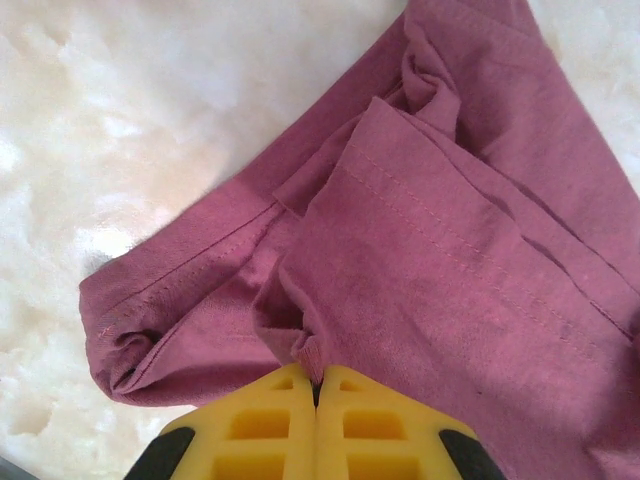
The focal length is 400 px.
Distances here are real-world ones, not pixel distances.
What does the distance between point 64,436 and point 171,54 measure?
161 mm

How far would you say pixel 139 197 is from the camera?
0.14m

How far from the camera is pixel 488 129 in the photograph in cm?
14.0

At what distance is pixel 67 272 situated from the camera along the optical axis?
0.15m

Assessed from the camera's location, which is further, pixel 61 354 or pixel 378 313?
pixel 61 354

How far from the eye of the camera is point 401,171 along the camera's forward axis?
0.13 metres

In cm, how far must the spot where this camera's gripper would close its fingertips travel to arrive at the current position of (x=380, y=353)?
3.8

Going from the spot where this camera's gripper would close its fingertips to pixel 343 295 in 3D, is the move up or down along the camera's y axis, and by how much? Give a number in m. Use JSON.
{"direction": "up", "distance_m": 0.018}

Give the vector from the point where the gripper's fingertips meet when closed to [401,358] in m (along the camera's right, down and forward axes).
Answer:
(0.028, 0.003, 0.035)

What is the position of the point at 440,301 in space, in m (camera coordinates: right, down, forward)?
(0.043, 0.020, 0.134)

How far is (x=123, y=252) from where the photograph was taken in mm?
148

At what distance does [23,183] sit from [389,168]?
12.8cm

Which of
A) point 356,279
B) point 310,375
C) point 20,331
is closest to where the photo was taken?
point 310,375

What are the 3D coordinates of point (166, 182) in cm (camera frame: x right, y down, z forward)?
(-5.3, -2.2, 14.3)

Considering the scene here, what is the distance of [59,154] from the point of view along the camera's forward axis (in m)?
0.14

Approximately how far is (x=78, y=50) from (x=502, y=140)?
0.15m

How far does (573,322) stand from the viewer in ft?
0.48

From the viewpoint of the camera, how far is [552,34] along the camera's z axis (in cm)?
14.2

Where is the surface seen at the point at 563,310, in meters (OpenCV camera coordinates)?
(0.094, 0.025, 0.146)

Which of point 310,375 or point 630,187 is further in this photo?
point 630,187

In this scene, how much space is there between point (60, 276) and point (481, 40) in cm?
17.5

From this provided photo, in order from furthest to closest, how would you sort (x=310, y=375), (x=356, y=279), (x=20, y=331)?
(x=20, y=331), (x=356, y=279), (x=310, y=375)

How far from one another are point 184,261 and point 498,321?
0.12 m

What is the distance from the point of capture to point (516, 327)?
0.14m

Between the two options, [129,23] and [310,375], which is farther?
[129,23]

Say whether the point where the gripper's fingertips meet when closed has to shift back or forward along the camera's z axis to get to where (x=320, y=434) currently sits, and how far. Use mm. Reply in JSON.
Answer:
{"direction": "back", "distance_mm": 31}

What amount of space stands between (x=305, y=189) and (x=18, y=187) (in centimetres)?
10.2
